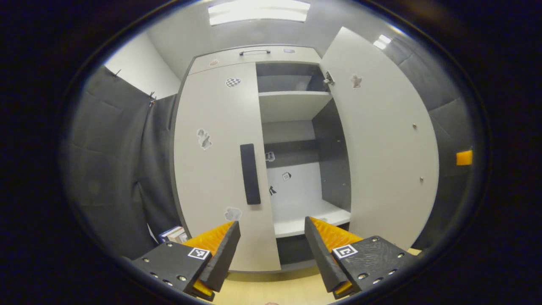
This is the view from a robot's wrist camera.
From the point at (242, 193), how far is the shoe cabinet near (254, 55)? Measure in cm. about 51.7cm
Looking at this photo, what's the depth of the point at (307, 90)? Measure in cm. about 55.9cm
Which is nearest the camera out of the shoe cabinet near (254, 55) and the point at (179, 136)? the point at (179, 136)
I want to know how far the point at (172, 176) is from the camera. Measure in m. about 0.297m
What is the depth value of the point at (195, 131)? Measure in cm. about 31.4cm
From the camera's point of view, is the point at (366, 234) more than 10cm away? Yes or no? yes
